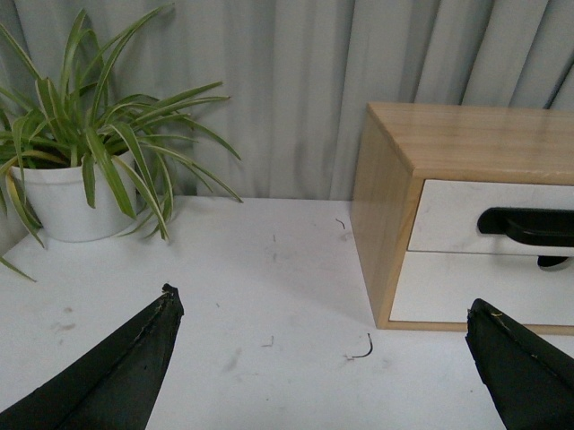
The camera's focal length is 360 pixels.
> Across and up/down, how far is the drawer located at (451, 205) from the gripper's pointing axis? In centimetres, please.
right: 14.5, down: 8.5
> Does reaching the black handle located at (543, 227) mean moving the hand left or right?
right
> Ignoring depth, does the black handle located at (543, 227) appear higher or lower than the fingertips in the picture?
higher
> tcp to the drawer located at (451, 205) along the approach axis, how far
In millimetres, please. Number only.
217
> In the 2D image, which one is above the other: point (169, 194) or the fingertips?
point (169, 194)
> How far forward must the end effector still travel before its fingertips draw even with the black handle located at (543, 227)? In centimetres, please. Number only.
20.1
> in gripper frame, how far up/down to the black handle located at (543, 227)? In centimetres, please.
down: 10.0
